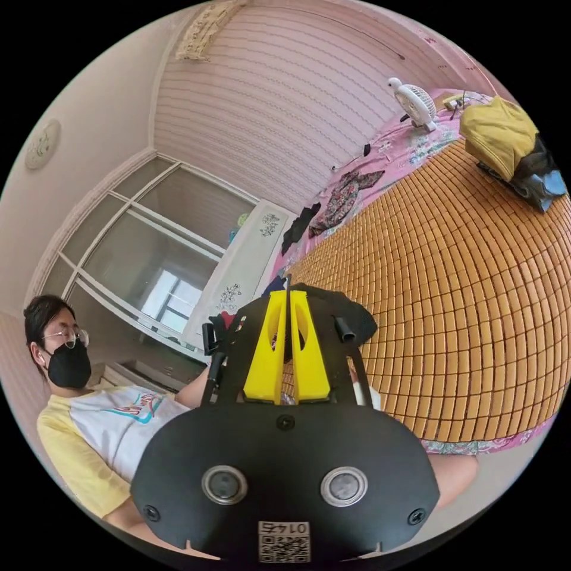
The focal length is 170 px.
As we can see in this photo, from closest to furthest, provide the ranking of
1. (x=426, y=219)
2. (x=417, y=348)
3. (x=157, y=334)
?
(x=417, y=348)
(x=426, y=219)
(x=157, y=334)

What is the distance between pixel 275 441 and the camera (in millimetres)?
38

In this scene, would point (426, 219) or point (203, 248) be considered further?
point (203, 248)

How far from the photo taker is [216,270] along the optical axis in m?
1.46

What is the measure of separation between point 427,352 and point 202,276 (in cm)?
171.6

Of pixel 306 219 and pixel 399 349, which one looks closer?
pixel 399 349

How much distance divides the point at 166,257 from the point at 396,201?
1888mm

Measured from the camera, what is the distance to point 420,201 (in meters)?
0.38

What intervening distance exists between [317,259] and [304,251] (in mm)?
291

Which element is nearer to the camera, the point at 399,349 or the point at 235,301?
the point at 399,349

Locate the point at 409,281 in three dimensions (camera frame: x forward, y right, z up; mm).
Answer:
(346, 302, 25)

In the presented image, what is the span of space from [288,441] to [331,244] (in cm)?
87.3

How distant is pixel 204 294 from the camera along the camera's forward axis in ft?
4.47

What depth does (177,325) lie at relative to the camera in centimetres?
131.7

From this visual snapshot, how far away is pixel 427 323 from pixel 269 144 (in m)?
1.90

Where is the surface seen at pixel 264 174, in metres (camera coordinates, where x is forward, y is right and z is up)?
(1.609, -0.255, 1.315)

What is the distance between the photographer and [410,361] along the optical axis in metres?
0.26

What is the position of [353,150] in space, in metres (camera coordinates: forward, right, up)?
(1.139, 0.617, 1.300)

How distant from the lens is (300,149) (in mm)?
1281

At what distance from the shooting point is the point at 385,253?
464 mm

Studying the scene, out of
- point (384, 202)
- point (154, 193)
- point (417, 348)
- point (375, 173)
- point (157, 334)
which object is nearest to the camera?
point (417, 348)

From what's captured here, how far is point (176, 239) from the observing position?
1.50 metres

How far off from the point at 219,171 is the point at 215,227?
0.77 metres
